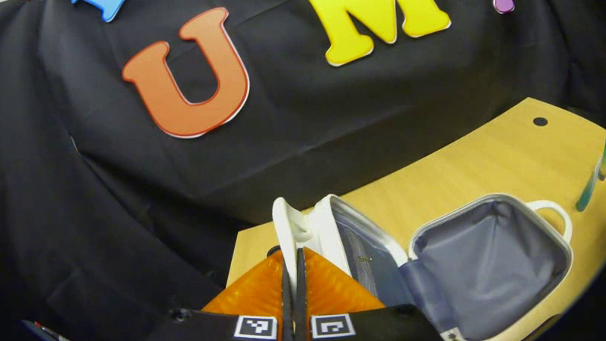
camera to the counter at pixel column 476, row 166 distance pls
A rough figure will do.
The counter at pixel column 476, row 166 sits about 18 inches away.

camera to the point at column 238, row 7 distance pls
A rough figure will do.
The point at column 238, row 7 sits about 15 inches away.

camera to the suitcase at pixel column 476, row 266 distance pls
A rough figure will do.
The suitcase at pixel column 476, row 266 sits about 10 inches away.

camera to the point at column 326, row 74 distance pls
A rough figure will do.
The point at column 326, row 74 sits about 18 inches away.

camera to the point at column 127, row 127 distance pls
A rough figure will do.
The point at column 127, row 127 sits about 18 inches away.

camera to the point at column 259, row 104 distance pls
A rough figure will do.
The point at column 259, row 104 sits about 19 inches away.

